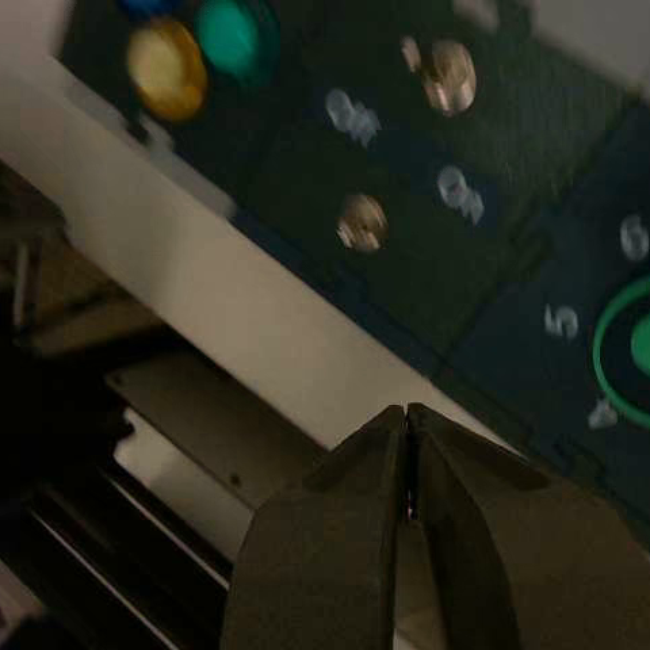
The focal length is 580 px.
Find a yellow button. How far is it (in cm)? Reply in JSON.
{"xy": [164, 57], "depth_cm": 22.0}
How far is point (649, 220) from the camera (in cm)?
18.0
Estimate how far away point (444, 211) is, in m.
0.205
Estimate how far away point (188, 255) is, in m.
0.348
